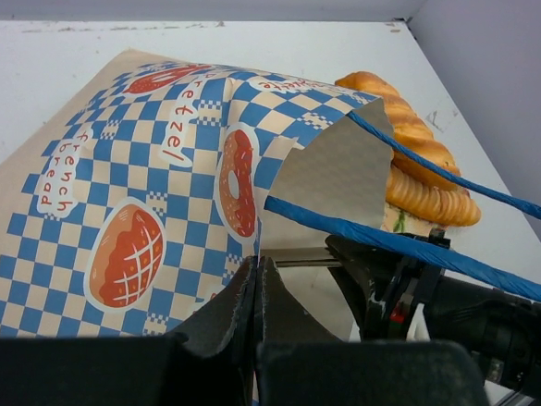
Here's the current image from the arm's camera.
Input: Can you see whether the point at (249,51) or the bag at (343,178) is farther from the camera?
Output: the point at (249,51)
Input: Can you see whether the point at (178,197) or the point at (113,12) is farther from the camera?
Output: the point at (113,12)
Input: Can you see whether the point at (461,33) or the point at (301,101) is farther from the camera?
Output: the point at (461,33)
Input: Can you see whether the point at (263,289) or the point at (492,224) is farther from the camera?
Output: the point at (492,224)
